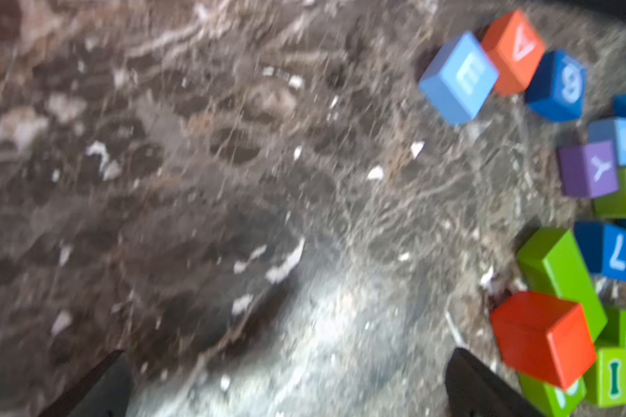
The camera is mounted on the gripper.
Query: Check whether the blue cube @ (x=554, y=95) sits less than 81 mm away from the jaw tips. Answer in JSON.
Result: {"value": false}
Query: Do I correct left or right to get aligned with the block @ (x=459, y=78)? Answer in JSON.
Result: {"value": "right"}
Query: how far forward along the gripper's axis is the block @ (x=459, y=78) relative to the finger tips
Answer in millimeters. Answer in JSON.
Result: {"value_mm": 98}
